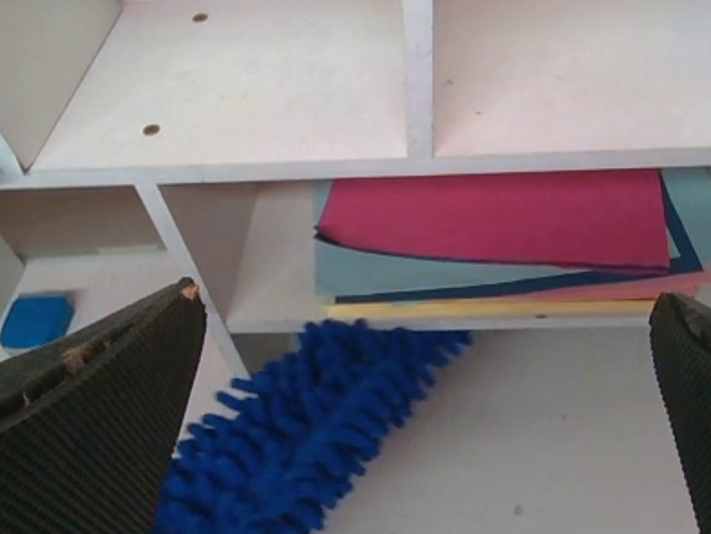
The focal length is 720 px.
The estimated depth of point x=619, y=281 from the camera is 39 cm.
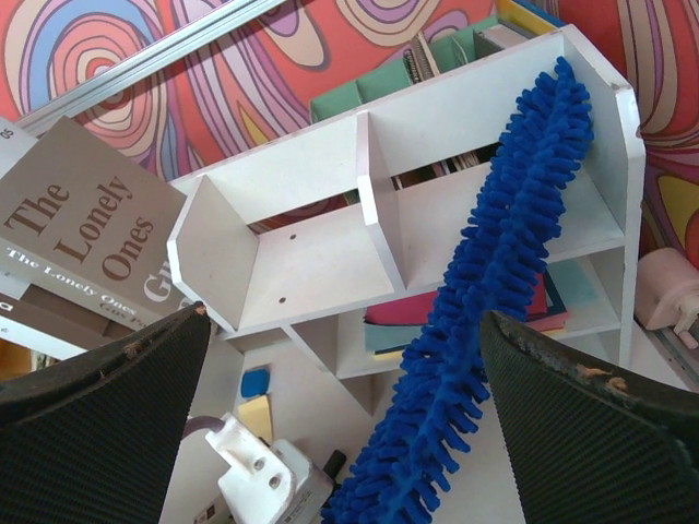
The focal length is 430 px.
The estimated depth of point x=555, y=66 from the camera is 37 cm.
